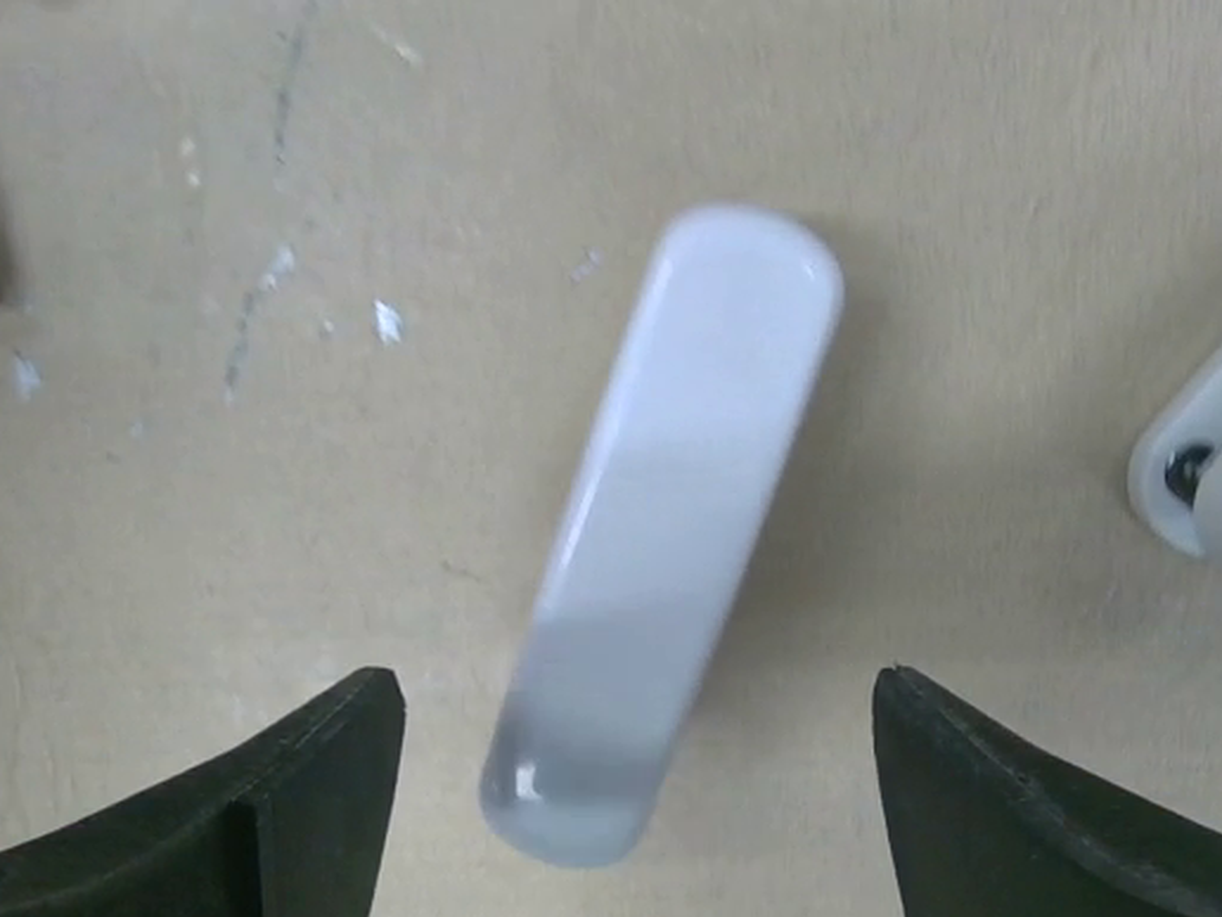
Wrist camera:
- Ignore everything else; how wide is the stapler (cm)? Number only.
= 2.7
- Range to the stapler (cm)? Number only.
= 15.0
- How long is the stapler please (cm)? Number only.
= 10.3
